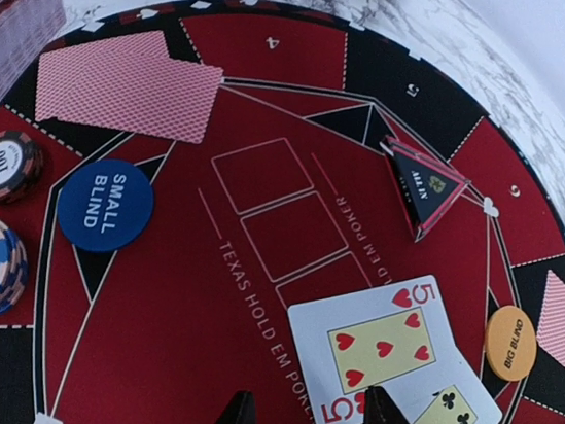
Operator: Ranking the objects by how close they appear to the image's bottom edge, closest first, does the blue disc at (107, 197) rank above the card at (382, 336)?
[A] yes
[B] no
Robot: [B] no
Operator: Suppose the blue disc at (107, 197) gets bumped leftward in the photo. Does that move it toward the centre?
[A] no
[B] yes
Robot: [A] no
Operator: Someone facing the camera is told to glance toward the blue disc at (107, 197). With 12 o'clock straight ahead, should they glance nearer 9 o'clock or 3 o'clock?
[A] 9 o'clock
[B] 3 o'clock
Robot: [B] 3 o'clock
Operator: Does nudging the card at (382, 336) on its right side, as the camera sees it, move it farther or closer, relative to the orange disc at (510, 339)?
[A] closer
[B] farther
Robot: [B] farther
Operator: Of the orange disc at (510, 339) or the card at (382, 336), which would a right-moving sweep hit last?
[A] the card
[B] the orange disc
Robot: [B] the orange disc
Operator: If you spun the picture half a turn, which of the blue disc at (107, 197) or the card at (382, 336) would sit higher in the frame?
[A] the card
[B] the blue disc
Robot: [A] the card
